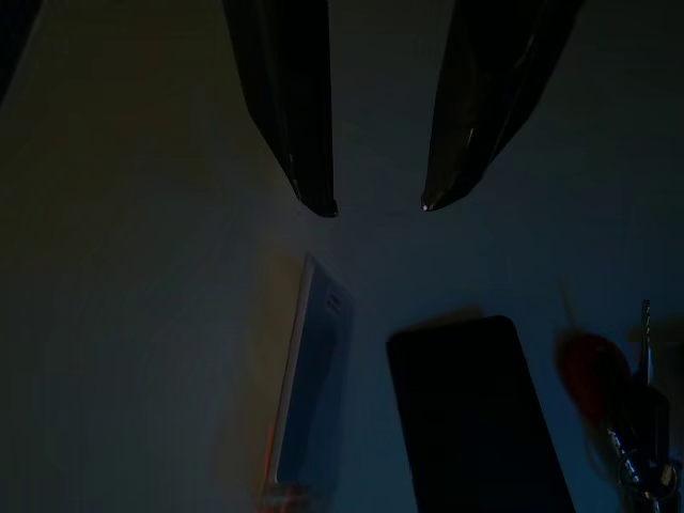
Question: Quick one: depth of point <330, 390>?
1. 10.9cm
2. 6.8cm
Answer: 2.

Question: Quick one: depth of point <635, 374>?
1. 12.6cm
2. 7.2cm
Answer: 2.

Question: Quick one: depth of point <556, 112>?
1. 16.6cm
2. 5.4cm
3. 9.5cm
Answer: 3.

Question: Quick one: depth of point <405, 466>?
1. 11.7cm
2. 6.7cm
3. 2.2cm
4. 3.8cm
Answer: 2.

Question: Quick one: depth of point <661, 456>?
1. 1.5cm
2. 6.8cm
3. 3.2cm
Answer: 2.

Question: Estimate the real-world distance between point <405, 466> and point <661, 456>.
1. 4.0cm
2. 11.2cm
3. 6.7cm
4. 2.4cm
Answer: 1.

